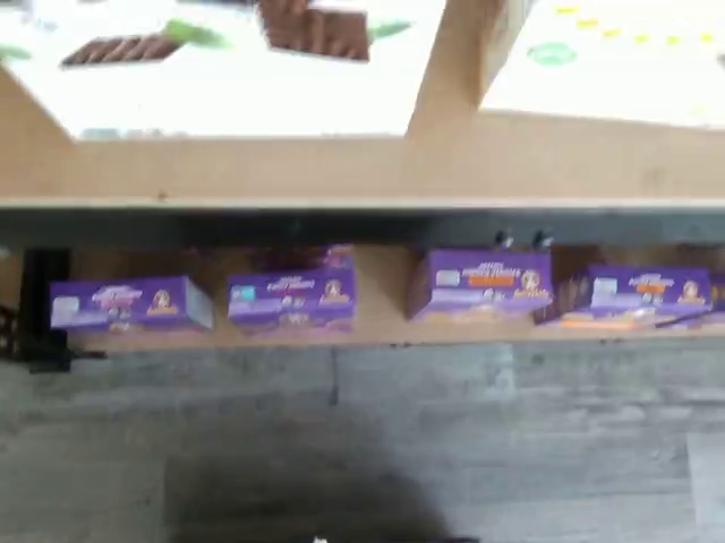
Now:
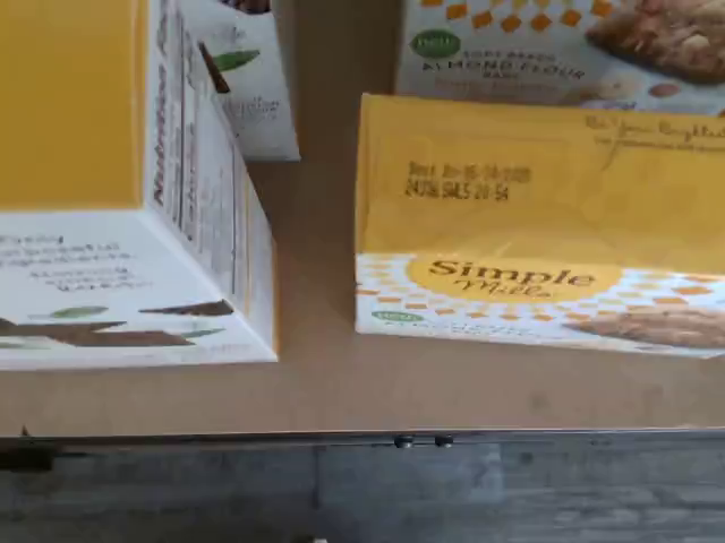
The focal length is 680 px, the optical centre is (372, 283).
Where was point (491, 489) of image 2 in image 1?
[504, 388]
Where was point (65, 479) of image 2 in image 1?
[84, 379]
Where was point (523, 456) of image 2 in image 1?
[536, 358]
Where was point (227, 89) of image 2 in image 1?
out of view
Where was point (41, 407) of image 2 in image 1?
[176, 173]
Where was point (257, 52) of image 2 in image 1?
out of view
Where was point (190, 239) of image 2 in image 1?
out of view
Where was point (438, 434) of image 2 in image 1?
[553, 215]
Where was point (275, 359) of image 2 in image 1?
[405, 129]
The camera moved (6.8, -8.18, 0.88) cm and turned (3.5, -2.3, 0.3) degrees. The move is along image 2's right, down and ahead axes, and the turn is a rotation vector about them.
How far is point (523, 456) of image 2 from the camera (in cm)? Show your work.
Same point in image 1: (536, 358)
Lens distortion: small
Without the rotation = (536, 358) rotated by (-3.5, 2.3, -0.3) degrees = (567, 400)
Parallax in y = 400 - 456 = -56 px
Pixels from centre = 400 - 283 = 117 px
Depth = (focal length * move down - pixels from centre * move ahead) / parallax = (680 * (-8.18) - 117 * 0.88) / (-56) = (-5562.4 - 102.96) / (-56) = -5665.36 / (-56) = 101.2 cm
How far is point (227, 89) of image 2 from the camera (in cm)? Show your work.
Same point in image 1: out of view, so can't triangulate
Estimated depth: about 25.3 cm
